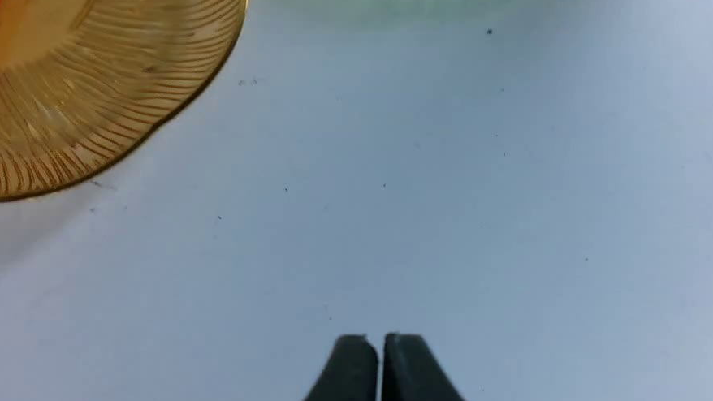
Estimate the distance from the camera to the spot at pixel x=581, y=132. Answer: 0.397 meters
Estimate the camera's range to the spot at pixel x=571, y=10. Answer: 0.405 meters
Taking depth into account, what's the distance between the spot at pixel x=121, y=128 and the spot at pixel x=581, y=132? Answer: 0.237 meters
Please report the distance between the lens and the spot at pixel x=301, y=148. Answer: 0.367 meters
Tell me if the spot at pixel x=572, y=191 is nearer to the camera than 0.2 meters. Yes or no? Answer: No
Depth of the spot at pixel x=408, y=313 from the viewer? Answer: 0.367 meters
